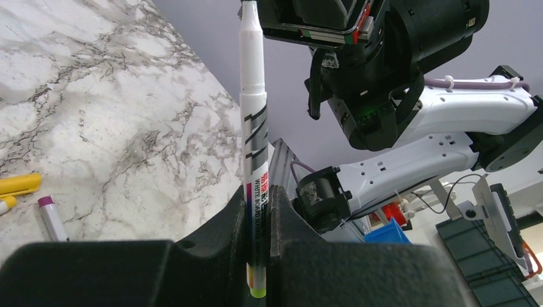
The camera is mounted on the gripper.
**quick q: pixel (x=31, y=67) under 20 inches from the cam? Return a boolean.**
True

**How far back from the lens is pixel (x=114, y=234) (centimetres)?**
26.2 centimetres

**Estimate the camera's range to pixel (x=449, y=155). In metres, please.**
0.395 metres

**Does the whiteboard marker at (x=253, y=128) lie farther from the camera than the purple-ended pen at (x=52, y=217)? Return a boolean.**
False

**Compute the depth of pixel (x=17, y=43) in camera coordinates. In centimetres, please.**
28.4 centimetres

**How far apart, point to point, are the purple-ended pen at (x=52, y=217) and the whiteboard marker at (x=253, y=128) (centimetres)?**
21.5 centimetres

